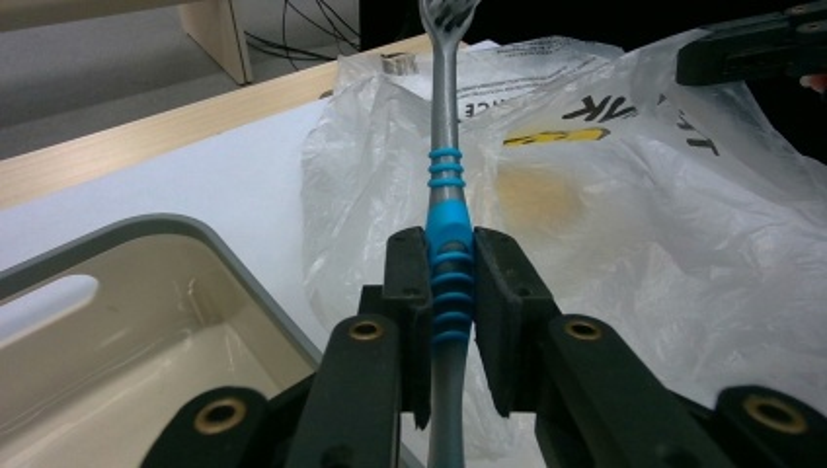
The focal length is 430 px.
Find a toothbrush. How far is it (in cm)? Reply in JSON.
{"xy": [447, 242], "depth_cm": 10.9}
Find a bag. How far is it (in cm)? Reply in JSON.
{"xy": [625, 213], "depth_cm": 38.0}
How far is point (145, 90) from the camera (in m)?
1.63
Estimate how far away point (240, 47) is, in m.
1.61
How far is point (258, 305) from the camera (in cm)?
19.5
